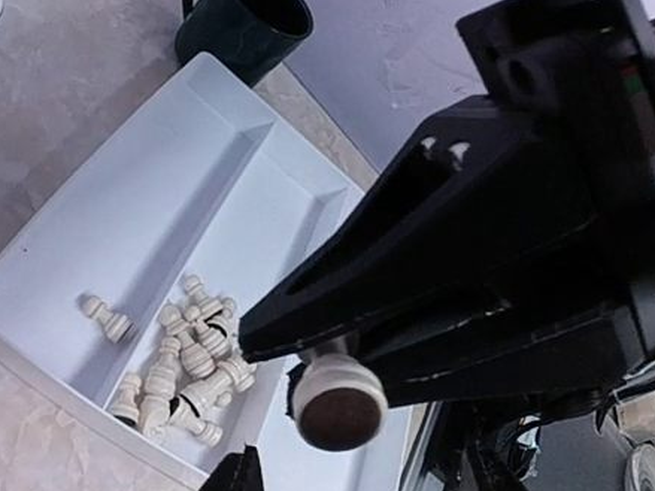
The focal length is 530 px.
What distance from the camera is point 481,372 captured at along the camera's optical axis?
10.1 cm

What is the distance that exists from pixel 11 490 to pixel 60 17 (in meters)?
0.320

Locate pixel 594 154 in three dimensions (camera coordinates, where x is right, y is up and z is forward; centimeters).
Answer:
(4.6, 1.5, 8.3)

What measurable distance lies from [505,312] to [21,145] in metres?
0.292

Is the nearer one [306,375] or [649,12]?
[306,375]

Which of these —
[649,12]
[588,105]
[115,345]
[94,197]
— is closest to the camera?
[588,105]

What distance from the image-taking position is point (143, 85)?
36.9cm

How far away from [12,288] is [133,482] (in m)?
0.117

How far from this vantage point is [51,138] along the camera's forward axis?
296 millimetres

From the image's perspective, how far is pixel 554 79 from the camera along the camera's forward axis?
3.15 inches

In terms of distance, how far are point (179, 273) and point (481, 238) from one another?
0.228 metres

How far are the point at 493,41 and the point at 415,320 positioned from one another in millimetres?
62

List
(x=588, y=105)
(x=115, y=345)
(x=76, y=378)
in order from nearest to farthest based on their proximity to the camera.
1. (x=588, y=105)
2. (x=76, y=378)
3. (x=115, y=345)

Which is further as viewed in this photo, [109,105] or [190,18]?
[190,18]

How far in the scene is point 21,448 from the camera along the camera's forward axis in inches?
8.35

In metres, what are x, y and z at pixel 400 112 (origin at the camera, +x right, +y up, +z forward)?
(0.082, 0.150, 0.580)

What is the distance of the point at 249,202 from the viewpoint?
388 mm

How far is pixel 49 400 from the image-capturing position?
0.765 feet

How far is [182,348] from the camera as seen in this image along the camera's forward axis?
28.8 cm

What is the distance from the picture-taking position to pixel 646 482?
637 mm

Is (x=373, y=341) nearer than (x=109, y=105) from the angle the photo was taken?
Yes

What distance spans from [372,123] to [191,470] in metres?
0.459

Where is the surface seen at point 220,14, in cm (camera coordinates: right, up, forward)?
(-8.1, 17.0, 36.0)
